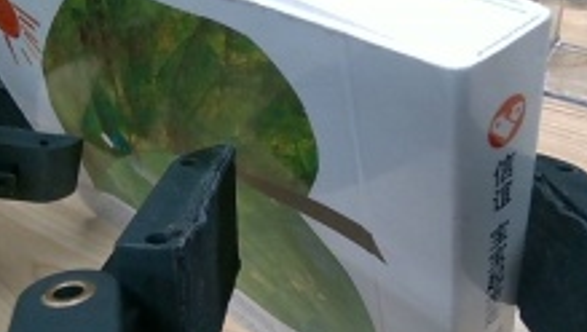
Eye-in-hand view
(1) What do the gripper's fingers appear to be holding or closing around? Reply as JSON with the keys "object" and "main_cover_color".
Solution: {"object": "book", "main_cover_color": "white"}
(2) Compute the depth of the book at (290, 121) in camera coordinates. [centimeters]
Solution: Estimated at 8.7 centimetres.
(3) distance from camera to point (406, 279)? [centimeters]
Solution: I'd say 8.6 centimetres.
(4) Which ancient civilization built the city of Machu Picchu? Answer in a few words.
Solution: The Inca
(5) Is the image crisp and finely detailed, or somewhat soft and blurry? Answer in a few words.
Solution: Somewhat soft and blurry
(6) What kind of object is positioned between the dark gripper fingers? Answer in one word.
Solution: Book
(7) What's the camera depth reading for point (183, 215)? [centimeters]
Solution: About 8.0 centimetres from the camera.
